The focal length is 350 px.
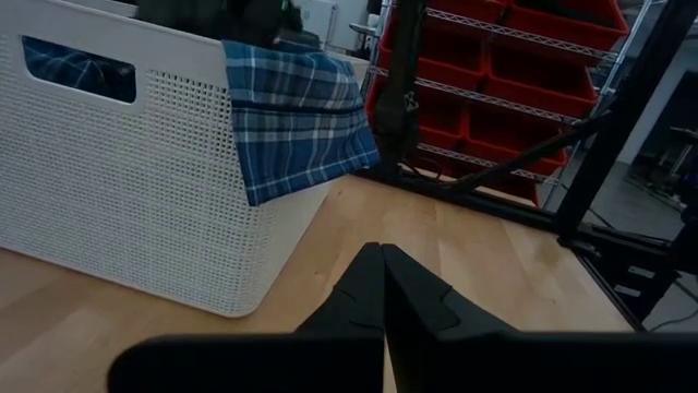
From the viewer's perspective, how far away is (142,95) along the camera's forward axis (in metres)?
0.23

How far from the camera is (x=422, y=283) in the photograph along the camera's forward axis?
0.08 m

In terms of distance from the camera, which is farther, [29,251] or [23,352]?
[29,251]

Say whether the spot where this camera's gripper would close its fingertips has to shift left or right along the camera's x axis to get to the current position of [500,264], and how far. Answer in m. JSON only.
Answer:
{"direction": "right", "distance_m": 0.204}

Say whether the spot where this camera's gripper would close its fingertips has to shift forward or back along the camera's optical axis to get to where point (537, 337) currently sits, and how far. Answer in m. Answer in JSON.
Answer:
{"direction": "back", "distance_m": 0.074}

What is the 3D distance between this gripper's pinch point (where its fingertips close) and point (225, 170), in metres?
0.17

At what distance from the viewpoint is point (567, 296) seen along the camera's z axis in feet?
1.54

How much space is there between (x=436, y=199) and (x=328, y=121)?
18.11 inches

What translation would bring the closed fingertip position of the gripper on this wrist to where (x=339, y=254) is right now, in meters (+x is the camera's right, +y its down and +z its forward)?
(-0.025, 0.049, 0.323)

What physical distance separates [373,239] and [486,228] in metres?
0.24

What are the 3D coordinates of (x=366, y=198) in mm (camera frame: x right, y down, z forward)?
(26, -2, 614)

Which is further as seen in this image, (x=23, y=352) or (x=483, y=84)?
(x=483, y=84)

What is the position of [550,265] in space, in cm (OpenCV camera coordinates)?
(30.8, 10.3, 54.4)

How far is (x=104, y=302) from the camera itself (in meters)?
0.28

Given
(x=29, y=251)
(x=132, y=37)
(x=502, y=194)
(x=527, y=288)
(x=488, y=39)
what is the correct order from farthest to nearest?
(x=488, y=39), (x=502, y=194), (x=527, y=288), (x=29, y=251), (x=132, y=37)

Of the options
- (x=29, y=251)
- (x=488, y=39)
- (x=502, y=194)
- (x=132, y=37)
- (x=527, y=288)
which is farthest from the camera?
(x=488, y=39)

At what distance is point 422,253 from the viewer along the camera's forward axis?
481 mm

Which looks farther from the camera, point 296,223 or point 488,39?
point 488,39

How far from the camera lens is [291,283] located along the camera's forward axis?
14.23 inches

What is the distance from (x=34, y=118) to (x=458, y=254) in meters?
0.47

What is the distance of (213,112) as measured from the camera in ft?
0.76

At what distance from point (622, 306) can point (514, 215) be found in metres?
0.24

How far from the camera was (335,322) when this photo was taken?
6.1 centimetres

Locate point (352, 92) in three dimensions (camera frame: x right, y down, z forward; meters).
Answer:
(0.001, -0.086, 0.284)

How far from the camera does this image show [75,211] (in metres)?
0.28

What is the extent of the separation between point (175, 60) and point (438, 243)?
413 millimetres

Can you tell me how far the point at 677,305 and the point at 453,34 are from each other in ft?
7.26
